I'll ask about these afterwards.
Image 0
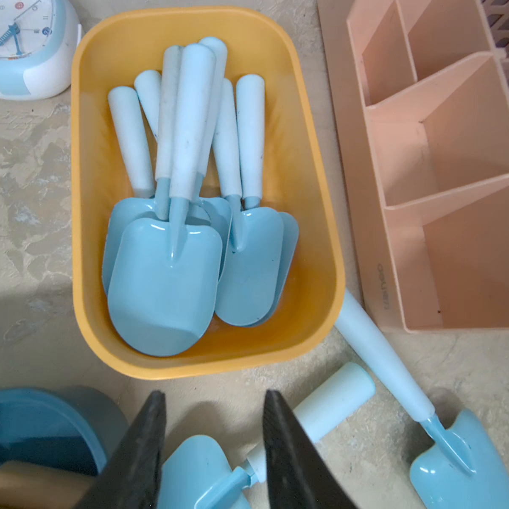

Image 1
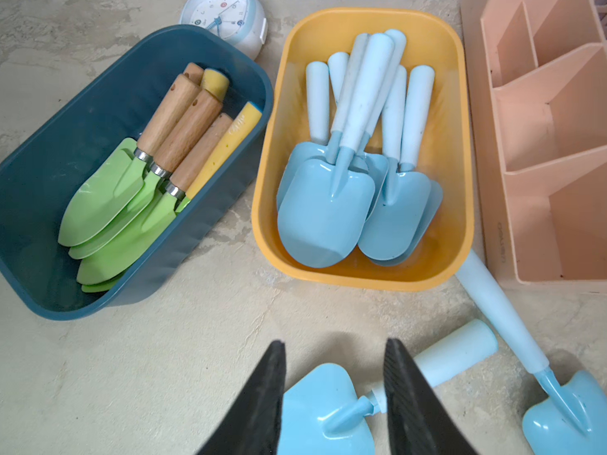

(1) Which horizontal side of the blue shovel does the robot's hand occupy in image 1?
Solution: Left
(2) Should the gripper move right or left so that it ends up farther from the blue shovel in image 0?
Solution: Right
